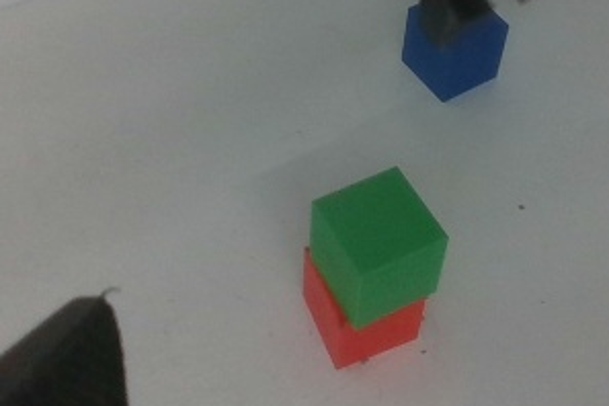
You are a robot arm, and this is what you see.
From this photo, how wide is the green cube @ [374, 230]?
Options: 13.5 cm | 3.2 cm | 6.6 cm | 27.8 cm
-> 6.6 cm
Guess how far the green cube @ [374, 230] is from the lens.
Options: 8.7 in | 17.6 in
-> 17.6 in
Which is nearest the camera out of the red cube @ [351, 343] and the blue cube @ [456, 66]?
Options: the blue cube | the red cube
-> the red cube
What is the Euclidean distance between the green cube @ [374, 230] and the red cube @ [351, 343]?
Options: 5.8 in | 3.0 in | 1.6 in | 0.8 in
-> 3.0 in
